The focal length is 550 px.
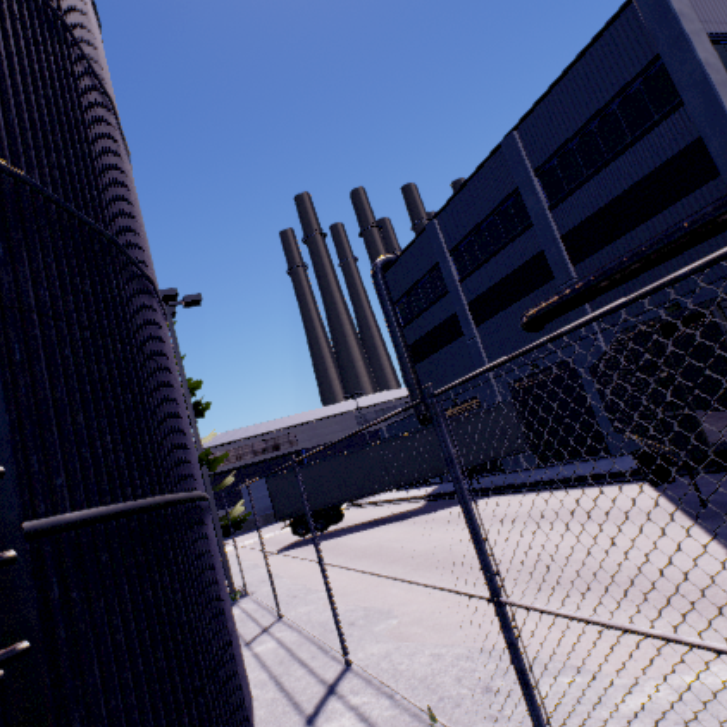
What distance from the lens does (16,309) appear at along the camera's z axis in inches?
170

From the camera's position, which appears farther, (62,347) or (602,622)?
(62,347)

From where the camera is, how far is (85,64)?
24.1 ft

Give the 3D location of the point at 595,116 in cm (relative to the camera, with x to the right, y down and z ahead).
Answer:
(895, -964, 2134)

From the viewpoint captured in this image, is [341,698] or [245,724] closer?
[245,724]

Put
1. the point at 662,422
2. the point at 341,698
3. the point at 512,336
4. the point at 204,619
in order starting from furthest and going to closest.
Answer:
the point at 512,336
the point at 662,422
the point at 341,698
the point at 204,619

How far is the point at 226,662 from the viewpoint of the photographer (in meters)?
6.44

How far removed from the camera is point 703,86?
17.4 meters

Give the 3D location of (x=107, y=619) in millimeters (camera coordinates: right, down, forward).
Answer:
(-1986, 1968, 4282)

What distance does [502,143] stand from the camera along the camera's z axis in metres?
25.9

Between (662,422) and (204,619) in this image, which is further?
(662,422)

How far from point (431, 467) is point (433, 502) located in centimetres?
294

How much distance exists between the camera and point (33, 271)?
4636mm

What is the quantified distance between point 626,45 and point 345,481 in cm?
2199

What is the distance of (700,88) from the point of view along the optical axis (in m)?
17.5

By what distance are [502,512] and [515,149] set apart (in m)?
16.2

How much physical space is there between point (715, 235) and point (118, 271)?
17920 millimetres

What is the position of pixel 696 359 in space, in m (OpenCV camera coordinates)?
(8.56, -0.15, 14.58)

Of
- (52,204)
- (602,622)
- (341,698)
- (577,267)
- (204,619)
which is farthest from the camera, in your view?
(577,267)

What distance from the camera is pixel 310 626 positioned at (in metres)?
11.3

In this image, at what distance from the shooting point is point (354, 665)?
27.4 ft

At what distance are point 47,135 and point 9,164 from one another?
1002 mm

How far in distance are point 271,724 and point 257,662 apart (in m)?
2.95
